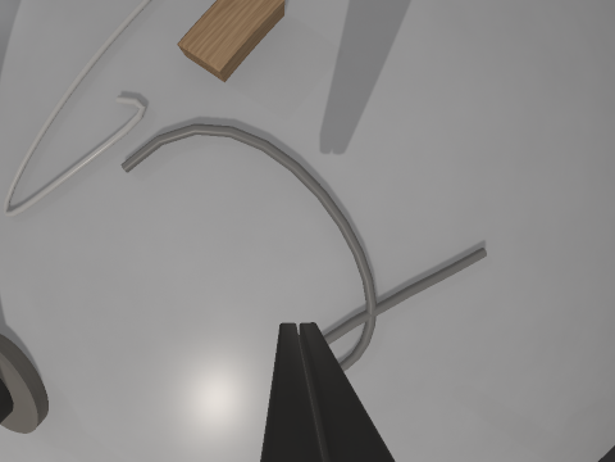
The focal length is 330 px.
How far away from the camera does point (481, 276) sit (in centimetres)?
18.8

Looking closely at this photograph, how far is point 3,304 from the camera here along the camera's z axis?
0.159 metres

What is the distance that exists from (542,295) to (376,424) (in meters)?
0.151

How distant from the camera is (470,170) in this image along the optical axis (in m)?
0.178

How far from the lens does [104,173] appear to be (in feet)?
0.515

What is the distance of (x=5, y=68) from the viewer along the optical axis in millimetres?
136

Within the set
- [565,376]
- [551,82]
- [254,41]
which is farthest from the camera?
[565,376]

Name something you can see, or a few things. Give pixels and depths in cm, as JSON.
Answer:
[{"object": "block", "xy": [229, 34], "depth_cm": 13.5}]

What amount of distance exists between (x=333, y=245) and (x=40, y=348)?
21.5cm

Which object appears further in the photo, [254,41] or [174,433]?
[174,433]

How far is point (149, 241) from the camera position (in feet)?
0.542

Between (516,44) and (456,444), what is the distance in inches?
11.89

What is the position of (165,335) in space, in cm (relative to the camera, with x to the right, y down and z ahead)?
(-8.2, 6.2, 17.3)

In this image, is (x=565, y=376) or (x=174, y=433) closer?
(x=174, y=433)

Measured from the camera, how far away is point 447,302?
0.188 metres

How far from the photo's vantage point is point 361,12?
0.159 metres

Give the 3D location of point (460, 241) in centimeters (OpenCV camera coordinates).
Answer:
(9.2, 0.6, 18.3)

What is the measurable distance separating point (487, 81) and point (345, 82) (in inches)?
3.76
